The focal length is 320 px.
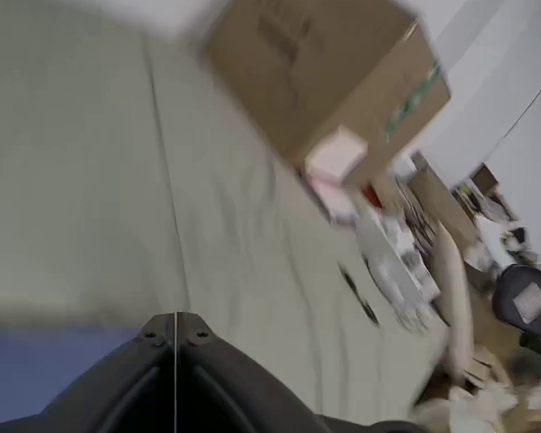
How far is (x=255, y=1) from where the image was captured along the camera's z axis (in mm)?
894

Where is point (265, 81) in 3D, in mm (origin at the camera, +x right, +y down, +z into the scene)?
(1, -386, 882)

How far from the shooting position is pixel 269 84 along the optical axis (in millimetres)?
873

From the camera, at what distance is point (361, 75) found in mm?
705

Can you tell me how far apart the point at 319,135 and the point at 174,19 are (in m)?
0.557

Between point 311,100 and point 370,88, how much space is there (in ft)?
0.504

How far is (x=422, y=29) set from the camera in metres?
0.645

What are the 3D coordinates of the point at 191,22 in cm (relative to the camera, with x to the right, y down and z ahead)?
(-21.4, -60.3, 85.7)

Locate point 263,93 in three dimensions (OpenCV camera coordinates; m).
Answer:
(-0.008, -0.350, 0.884)

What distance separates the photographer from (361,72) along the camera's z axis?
2.317 ft

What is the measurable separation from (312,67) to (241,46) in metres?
0.300

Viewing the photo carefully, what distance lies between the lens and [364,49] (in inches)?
27.50

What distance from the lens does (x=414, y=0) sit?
47.80 inches

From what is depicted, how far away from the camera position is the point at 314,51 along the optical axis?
0.783 m

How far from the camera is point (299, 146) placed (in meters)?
0.802
